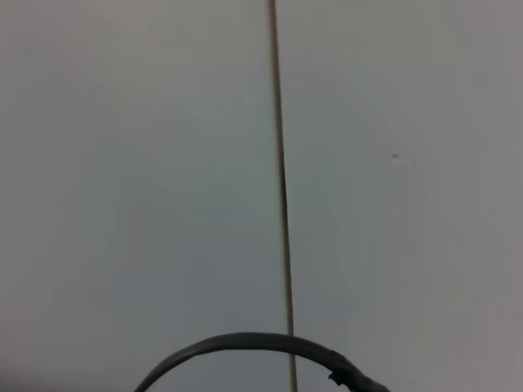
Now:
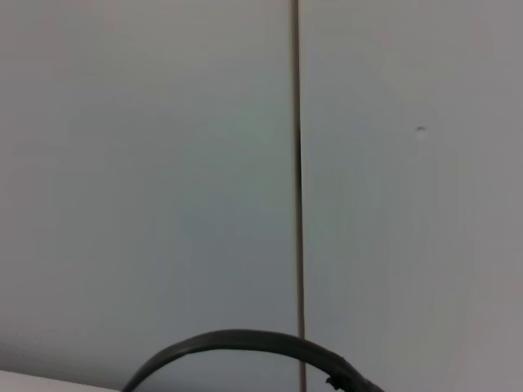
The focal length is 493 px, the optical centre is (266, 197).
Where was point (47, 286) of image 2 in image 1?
[44, 317]
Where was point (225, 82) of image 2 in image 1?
[210, 116]
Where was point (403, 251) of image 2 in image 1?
[385, 272]
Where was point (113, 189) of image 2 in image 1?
[106, 220]
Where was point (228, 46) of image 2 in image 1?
[212, 82]
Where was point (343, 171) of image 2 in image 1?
[325, 197]
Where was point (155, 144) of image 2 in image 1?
[146, 177]
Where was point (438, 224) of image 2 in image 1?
[417, 245]
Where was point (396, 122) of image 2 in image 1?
[373, 150]
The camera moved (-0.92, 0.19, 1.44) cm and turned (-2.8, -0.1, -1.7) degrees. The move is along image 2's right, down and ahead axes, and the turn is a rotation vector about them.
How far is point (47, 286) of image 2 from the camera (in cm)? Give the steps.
Match in image 1: (44, 317)
Lens distortion: small
Without the rotation = (44, 317) rotated by (2.8, 0.1, 1.7) degrees = (44, 285)
Shift in x = 44 - 47 = -3 px, too small to triangulate
Depth ≈ 43.9 cm
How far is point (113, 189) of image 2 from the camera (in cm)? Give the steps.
Match in image 1: (106, 220)
Lens distortion: small
Without the rotation = (106, 220) rotated by (2.8, 0.1, 1.7) degrees = (107, 191)
Shift in x = 107 - 113 = -6 px, too small to triangulate
Depth ≈ 39.1 cm
